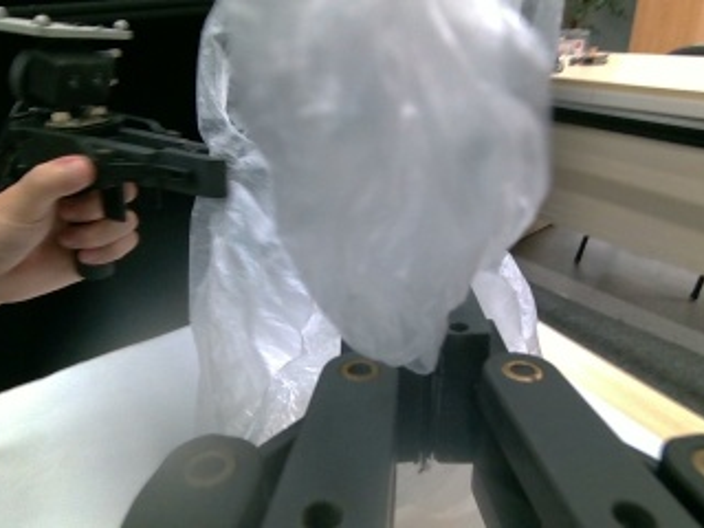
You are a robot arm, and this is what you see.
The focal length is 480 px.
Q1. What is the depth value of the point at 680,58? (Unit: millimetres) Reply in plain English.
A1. Somewhere near 1642mm.

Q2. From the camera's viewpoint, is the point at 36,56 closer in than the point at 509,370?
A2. No.

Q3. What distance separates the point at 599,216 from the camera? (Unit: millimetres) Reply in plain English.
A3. The depth is 1560mm.

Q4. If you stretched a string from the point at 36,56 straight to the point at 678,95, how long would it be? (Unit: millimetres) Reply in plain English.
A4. approx 1413mm

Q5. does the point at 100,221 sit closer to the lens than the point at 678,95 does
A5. Yes.

